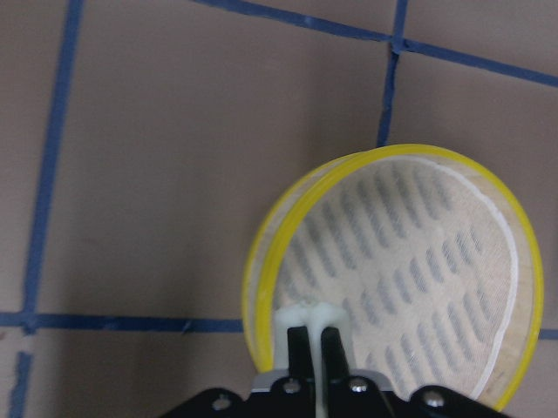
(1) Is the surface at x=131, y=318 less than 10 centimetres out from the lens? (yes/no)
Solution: No
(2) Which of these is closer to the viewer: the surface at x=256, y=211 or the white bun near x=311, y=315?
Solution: The white bun near x=311, y=315
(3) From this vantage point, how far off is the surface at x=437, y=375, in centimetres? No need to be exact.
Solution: 30 centimetres
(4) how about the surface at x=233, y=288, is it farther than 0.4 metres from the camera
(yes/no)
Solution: No
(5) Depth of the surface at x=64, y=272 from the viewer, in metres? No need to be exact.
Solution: 0.28 metres
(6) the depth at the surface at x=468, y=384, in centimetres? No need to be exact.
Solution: 30 centimetres
